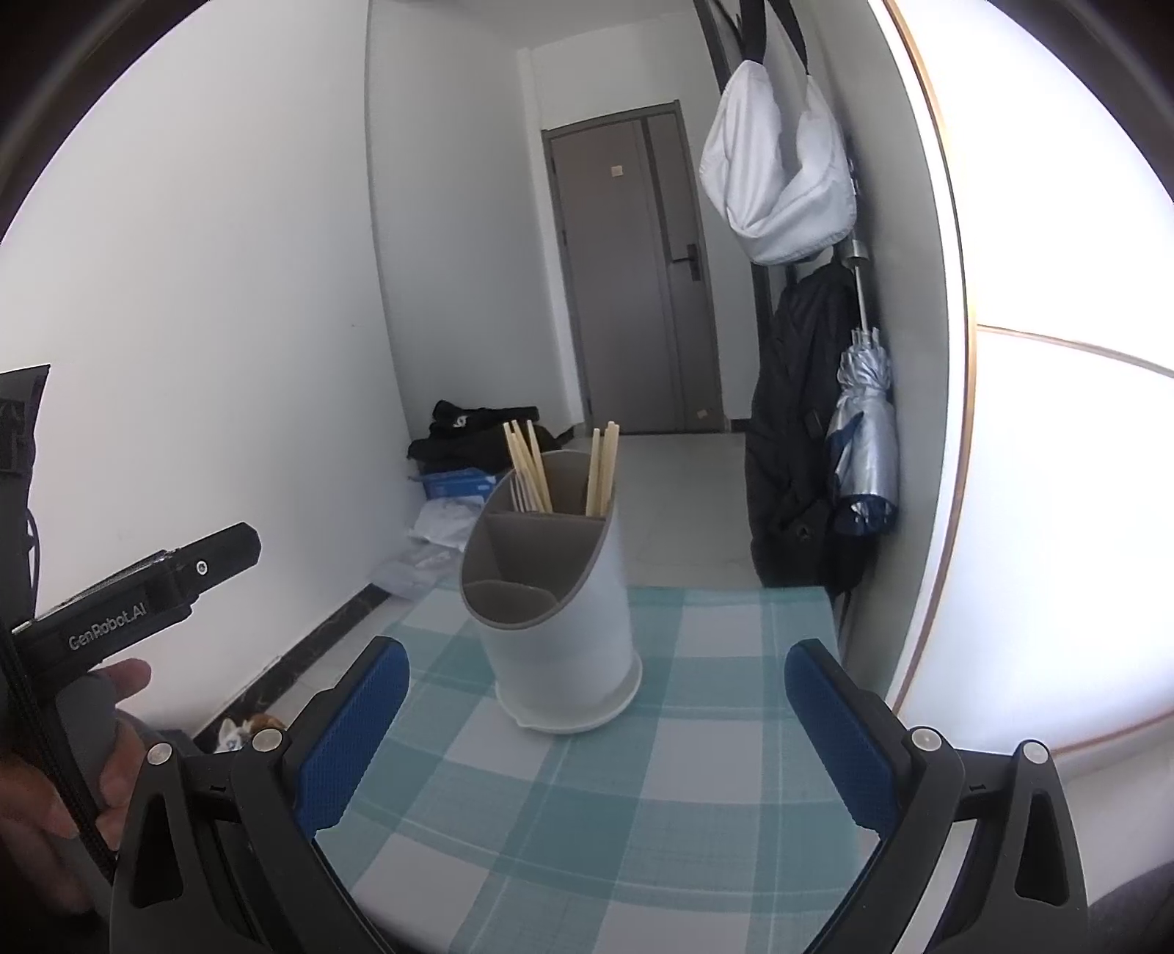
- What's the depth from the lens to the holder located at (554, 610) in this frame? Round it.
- Roughly 25 centimetres.
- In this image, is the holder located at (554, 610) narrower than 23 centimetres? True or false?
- True.
